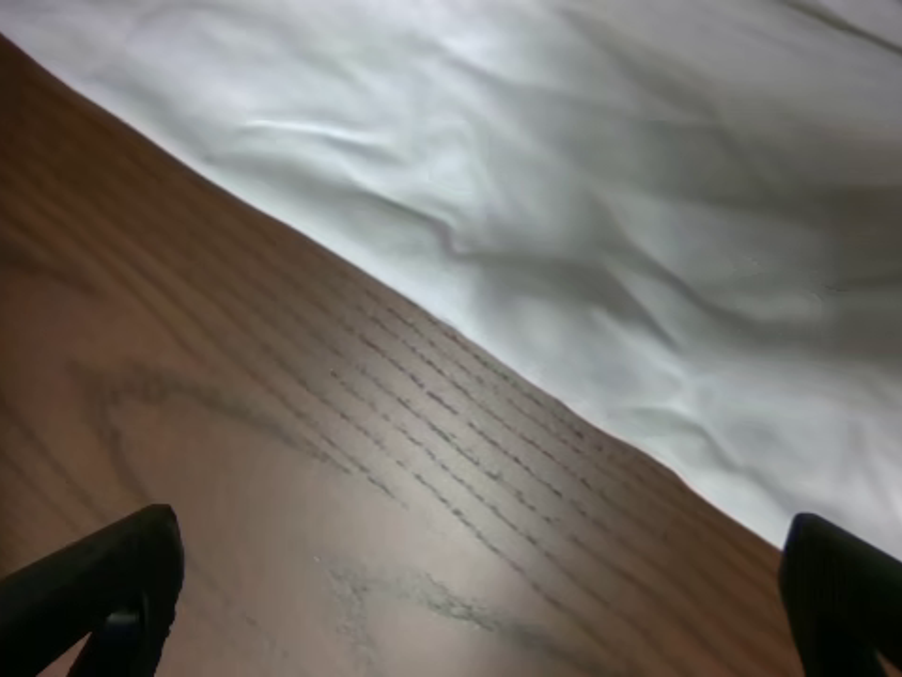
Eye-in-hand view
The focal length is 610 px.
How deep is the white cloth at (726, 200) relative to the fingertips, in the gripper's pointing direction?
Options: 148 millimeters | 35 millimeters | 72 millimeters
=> 72 millimeters
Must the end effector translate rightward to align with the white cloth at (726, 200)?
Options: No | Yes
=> Yes
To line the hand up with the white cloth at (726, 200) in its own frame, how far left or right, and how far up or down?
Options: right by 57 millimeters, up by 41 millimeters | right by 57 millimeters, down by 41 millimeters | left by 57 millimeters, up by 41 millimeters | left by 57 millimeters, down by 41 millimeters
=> right by 57 millimeters, up by 41 millimeters
